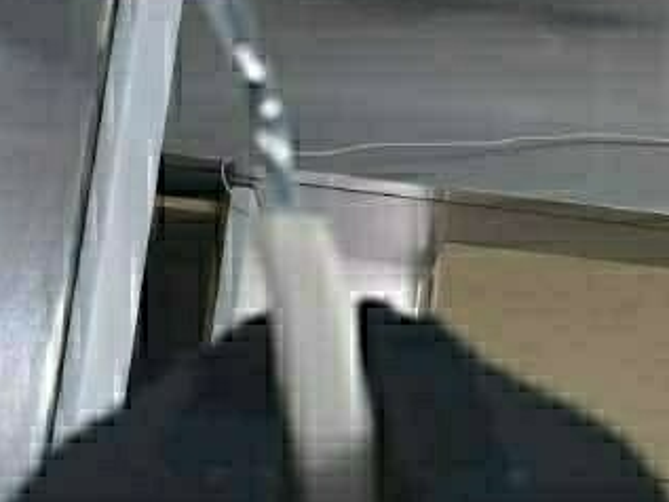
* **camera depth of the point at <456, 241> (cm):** 211.2
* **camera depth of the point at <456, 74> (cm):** 187.8
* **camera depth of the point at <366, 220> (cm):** 204.9
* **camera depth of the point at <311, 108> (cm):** 186.6
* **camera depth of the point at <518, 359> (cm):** 213.6
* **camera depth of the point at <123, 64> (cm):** 73.2
